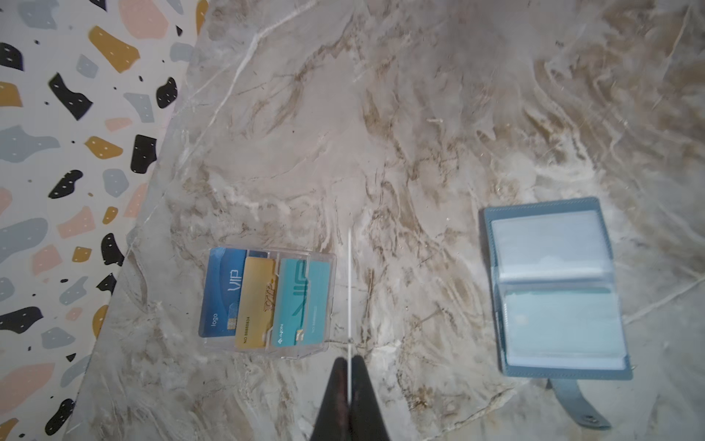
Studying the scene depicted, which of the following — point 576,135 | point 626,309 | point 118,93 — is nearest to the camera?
point 626,309

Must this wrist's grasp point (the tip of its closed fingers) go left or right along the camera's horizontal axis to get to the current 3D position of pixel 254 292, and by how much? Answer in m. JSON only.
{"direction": "left", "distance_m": 0.098}

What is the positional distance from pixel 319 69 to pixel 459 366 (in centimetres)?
37.8

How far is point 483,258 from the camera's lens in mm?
262

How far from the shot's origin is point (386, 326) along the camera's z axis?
27.8cm

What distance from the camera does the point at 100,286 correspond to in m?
0.383

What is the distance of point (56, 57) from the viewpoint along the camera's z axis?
286mm

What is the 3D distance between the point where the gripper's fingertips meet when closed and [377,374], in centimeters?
20.8

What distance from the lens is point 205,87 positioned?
1.248ft

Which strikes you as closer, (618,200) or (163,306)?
(618,200)

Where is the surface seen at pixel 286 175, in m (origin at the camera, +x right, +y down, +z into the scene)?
(-0.081, -0.069, 0.330)

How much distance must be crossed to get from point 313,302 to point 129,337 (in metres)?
0.301

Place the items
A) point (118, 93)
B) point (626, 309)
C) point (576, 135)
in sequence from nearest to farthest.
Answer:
1. point (626, 309)
2. point (576, 135)
3. point (118, 93)

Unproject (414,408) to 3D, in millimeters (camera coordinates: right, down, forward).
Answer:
(70, 174, 262)

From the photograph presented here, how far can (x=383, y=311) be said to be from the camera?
28.0cm

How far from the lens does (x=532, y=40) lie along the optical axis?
0.900 feet

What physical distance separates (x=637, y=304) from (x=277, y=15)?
0.532 meters

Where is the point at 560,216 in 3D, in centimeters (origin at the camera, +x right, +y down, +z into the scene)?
(20.9, -1.4, 24.5)

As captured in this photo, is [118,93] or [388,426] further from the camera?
[118,93]

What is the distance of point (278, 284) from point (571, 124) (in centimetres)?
34.1

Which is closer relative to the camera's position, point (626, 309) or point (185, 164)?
point (626, 309)

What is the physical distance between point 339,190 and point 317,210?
3.5cm

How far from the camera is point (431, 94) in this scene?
295mm

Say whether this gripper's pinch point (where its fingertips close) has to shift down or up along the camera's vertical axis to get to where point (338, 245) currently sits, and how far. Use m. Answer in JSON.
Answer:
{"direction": "up", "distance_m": 0.035}

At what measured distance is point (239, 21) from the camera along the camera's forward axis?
0.379 m

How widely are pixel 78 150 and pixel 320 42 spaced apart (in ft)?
1.129

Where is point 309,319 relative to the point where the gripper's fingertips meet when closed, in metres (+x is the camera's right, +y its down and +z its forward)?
(-0.041, 0.039, 0.181)
